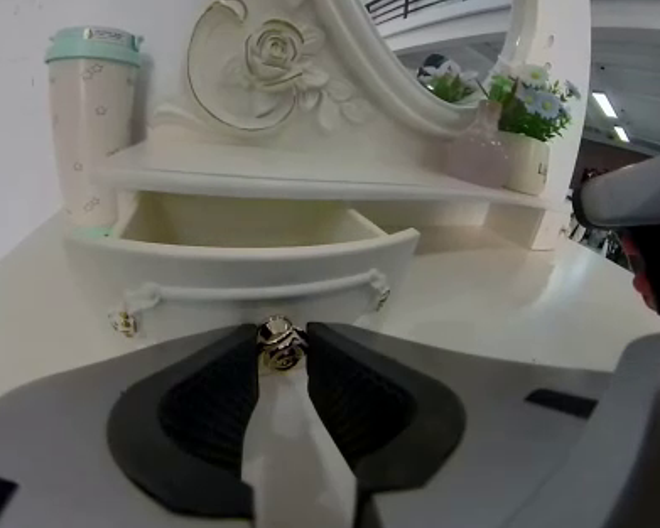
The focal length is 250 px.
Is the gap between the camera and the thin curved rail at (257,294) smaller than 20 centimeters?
yep
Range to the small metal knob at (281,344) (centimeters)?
10.8 centimeters
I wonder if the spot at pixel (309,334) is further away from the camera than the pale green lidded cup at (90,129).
nope
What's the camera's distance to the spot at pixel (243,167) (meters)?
0.151 meters
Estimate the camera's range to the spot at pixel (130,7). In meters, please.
0.119 meters
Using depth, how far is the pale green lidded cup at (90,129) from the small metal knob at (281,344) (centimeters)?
21.5 centimeters
